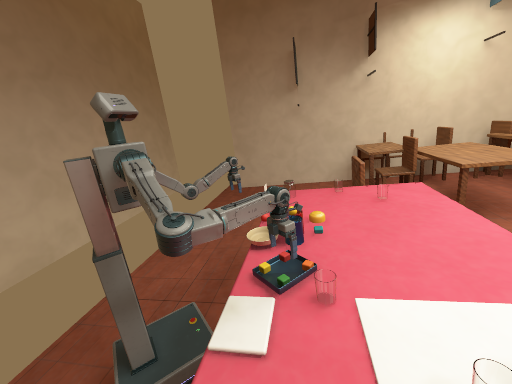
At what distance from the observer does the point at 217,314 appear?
184.2cm

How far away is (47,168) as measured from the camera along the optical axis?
306.1 cm

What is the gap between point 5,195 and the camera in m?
2.622

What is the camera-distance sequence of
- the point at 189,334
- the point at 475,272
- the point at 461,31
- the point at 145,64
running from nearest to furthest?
the point at 475,272
the point at 189,334
the point at 461,31
the point at 145,64

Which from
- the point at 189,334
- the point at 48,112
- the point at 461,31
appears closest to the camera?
the point at 189,334

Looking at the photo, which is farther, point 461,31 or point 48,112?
point 461,31

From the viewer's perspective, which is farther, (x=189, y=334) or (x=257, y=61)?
(x=257, y=61)

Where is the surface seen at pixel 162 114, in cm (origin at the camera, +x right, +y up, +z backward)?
(-223.4, 185.2, -560.0)

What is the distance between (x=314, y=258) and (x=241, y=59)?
4.729 meters

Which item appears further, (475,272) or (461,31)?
(461,31)

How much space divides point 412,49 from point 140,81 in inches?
206.34

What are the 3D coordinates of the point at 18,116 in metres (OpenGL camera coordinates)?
(-2.825, 0.898, -2.788)

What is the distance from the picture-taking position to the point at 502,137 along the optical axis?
3.747m

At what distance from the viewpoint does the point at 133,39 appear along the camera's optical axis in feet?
15.718

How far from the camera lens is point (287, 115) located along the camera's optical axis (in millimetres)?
4861

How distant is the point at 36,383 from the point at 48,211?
88.45 inches

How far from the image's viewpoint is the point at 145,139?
195.04 inches

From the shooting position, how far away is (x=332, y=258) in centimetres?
106.8

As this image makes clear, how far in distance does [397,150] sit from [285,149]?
2.123 metres

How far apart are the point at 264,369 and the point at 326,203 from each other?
4.204 ft

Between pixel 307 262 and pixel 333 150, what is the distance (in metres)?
4.291

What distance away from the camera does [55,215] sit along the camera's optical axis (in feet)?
10.236

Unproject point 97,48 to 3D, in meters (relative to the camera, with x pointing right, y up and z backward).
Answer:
(-2.658, 2.406, -3.930)
